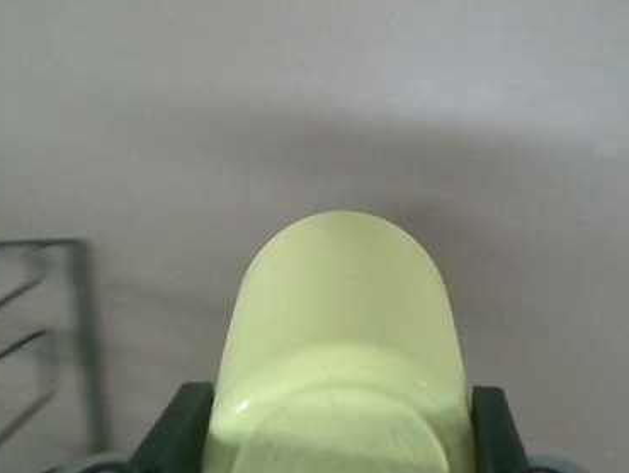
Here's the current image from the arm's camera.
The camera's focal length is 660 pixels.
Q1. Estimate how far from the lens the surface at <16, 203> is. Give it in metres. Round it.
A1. 0.42 m

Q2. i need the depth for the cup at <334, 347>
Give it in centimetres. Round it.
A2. 15 cm

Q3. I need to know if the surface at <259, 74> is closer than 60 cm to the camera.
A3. yes

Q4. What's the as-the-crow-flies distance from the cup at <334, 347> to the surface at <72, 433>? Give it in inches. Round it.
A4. 14 in

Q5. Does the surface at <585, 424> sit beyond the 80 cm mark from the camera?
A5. no

